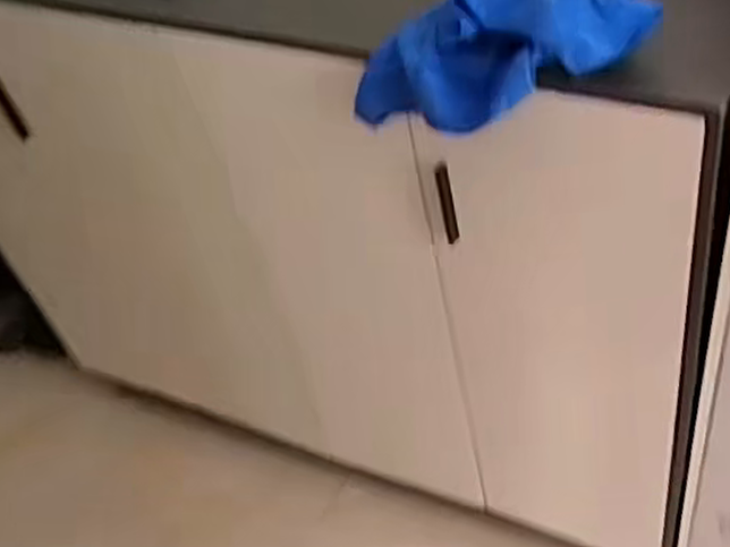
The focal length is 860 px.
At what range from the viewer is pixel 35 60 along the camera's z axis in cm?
122.7

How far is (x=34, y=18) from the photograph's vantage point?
1.198 meters

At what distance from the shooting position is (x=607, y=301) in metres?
1.141

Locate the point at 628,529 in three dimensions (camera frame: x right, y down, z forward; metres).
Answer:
(0.410, 0.399, 1.273)

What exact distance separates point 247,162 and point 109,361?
0.697m

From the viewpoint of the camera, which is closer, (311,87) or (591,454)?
(311,87)

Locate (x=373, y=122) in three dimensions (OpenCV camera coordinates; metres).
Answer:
(0.011, -0.144, 0.862)

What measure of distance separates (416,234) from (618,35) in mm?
496

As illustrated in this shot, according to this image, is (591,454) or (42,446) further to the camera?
(42,446)

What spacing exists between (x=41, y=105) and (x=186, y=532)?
0.907 m

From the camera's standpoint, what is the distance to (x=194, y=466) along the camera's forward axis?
6.226ft

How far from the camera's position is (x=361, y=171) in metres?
1.172

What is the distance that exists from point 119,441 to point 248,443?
0.303m

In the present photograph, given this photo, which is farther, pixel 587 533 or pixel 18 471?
pixel 18 471

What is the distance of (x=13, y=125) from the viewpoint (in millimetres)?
1293

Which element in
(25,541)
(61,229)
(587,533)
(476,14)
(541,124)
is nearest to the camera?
(476,14)

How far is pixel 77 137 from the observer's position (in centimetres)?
128.9

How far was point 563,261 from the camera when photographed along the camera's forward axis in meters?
1.153

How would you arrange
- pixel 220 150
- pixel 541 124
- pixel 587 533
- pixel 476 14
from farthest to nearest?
pixel 587 533 > pixel 220 150 > pixel 541 124 > pixel 476 14

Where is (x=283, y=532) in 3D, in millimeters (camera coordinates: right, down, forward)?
(-161, 522, 1727)

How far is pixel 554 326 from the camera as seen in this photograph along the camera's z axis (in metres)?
1.216

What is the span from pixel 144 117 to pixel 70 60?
0.360 feet

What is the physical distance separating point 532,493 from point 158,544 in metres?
0.814
